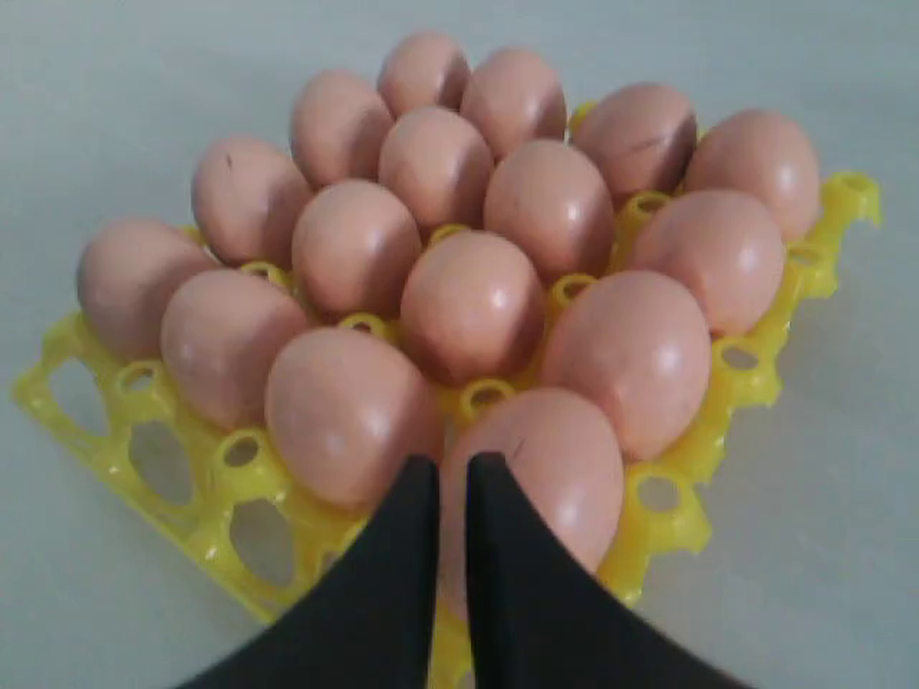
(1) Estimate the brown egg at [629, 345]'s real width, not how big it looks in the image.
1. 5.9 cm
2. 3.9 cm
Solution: 2
